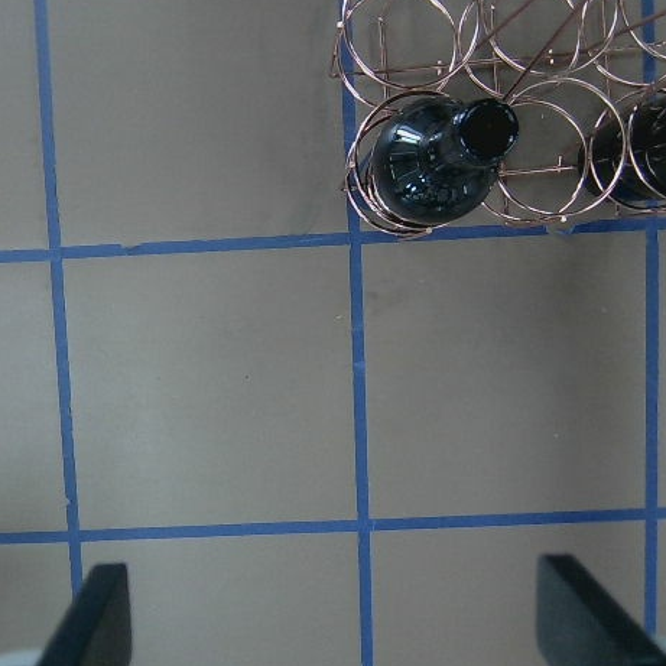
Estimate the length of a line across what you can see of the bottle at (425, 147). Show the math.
Physical size ≈ 6.9 cm
Opposite edges: (385, 126), (493, 182)
Size in pixels = √((493 - 385)² + (182 - 126)²) = 122 px
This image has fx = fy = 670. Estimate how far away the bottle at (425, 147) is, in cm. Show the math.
Distance from the camera = focal length × physical size / size in pixels = 670 × 6.9 / 122 = 37.9 cm
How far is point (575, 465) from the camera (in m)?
0.55
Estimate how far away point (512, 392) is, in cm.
54.9
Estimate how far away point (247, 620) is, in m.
0.57
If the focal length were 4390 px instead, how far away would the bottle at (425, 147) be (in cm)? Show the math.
Distance from the camera = focal length × physical size / size in pixels = 4390 × 6.9 / 122 = 248.3 cm
